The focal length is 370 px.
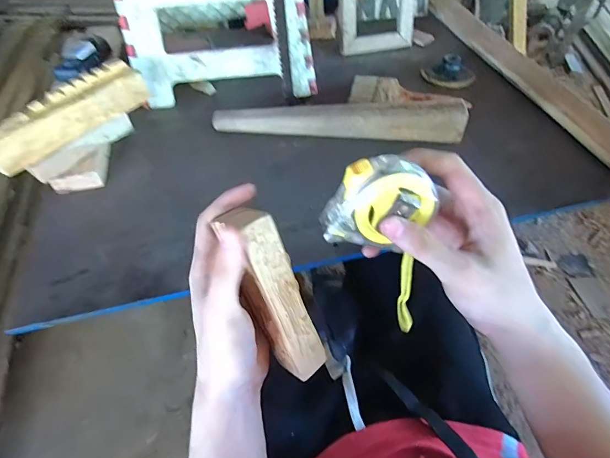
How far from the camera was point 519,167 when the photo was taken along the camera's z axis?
542 millimetres

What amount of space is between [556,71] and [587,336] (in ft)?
4.775

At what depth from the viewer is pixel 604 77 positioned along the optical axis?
1.858m

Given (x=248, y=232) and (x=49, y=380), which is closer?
(x=248, y=232)

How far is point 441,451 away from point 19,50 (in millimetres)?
2153

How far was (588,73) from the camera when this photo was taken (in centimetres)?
190.7

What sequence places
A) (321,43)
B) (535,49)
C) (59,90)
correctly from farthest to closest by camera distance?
1. (535,49)
2. (321,43)
3. (59,90)

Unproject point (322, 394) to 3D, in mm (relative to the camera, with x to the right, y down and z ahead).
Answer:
(22, 210, 470)

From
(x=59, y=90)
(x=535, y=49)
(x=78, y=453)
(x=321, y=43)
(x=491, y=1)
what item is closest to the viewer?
(x=59, y=90)

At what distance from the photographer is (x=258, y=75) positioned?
1.970 ft

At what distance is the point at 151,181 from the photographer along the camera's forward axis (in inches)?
19.97

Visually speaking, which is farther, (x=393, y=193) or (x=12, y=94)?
(x=12, y=94)

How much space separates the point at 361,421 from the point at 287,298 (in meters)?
0.248

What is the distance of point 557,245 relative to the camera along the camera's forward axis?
132.7 cm

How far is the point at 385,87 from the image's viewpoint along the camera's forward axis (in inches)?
24.13

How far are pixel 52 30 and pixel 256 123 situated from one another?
1.888 meters

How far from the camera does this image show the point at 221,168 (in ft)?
1.706

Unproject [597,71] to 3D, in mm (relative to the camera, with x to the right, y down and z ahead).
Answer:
(1517, -815, 1886)

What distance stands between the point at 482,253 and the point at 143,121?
1.801 feet

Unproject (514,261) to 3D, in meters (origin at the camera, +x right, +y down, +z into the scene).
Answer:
(0.145, 0.022, 0.253)

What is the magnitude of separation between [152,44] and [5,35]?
1.696 metres

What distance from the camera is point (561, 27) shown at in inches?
79.69
